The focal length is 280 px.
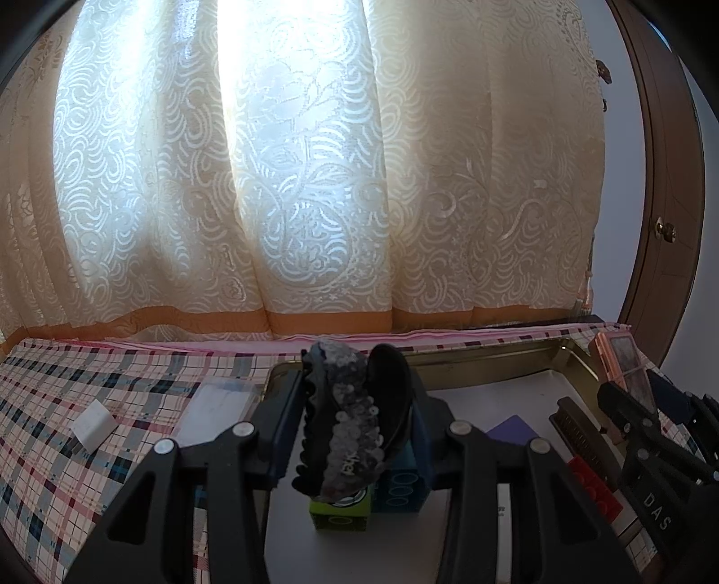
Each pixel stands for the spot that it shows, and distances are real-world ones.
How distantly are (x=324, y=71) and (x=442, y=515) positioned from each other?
34.9cm

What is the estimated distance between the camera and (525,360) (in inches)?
8.97

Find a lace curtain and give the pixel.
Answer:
(269, 180)

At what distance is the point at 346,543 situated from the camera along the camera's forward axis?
0.383 ft

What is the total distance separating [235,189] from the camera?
0.237 m

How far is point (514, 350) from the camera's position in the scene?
223 mm

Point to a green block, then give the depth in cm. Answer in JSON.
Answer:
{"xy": [341, 512], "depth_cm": 11.2}

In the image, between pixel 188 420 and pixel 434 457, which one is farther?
pixel 188 420

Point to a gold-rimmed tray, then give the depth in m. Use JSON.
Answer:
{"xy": [490, 373], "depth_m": 0.230}

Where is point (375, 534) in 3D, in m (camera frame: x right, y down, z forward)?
(0.014, 0.135, 0.122)

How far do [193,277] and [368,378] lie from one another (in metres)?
0.254

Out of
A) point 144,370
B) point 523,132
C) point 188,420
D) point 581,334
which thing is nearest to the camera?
point 188,420

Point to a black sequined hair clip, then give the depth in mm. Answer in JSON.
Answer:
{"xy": [350, 418], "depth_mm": 96}

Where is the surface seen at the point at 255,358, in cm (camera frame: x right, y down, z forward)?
(-10.4, 5.5, 27.8)

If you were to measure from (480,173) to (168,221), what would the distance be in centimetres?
33.4

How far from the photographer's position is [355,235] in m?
0.259

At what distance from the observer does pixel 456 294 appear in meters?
0.310

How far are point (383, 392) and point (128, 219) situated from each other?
365mm

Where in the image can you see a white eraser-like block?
(94,425)

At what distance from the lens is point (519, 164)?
227 mm

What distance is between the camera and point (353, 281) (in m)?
0.289

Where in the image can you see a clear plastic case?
(219,400)

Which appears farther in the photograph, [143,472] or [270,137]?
[270,137]
